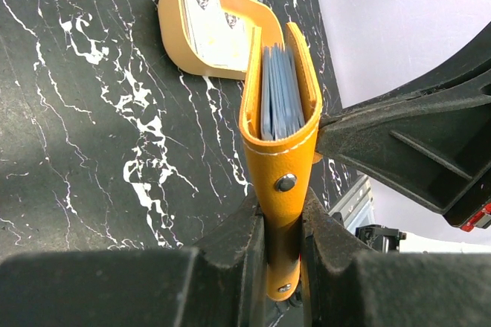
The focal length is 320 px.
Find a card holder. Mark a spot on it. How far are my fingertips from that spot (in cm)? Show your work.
Where the fingertips would meet: at (284, 190), depth ≈ 14.9 cm
Card holder: at (280, 157), depth ≈ 8.4 cm
Forward = object depth − fingertip depth = 8.4 − 14.9 = -6.5 cm
Right of the fingertips ≈ 0.0 cm
Down from the fingertips ≈ -1.6 cm
Total distance = √(forward² + right² + down²) = √((-6.5)² + 0.0² + (-1.6)²) = 6.7 cm
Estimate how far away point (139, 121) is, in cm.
31.7
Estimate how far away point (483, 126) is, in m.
0.156
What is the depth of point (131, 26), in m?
0.320
